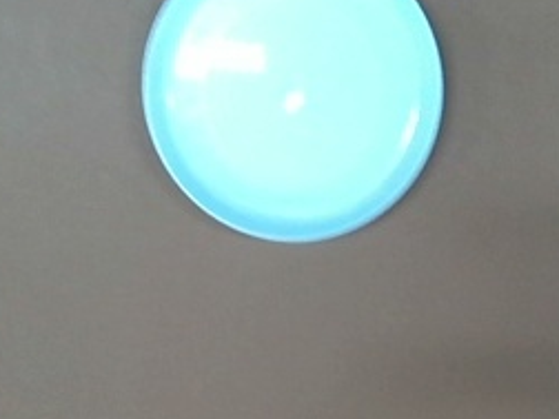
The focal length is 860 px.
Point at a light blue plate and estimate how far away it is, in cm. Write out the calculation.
Pixel: (293, 83)
Edge pixels: (143, 86), (442, 86)
Size in pixels = 442 − 143 = 299 px
True size ≈ 18.7 cm
Distance from the camera = focal length × true size / size in pixels = 860 × 18.7 / 299 = 53.8 cm
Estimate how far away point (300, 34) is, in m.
0.534
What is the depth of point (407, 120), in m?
0.542
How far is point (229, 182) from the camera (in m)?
0.558
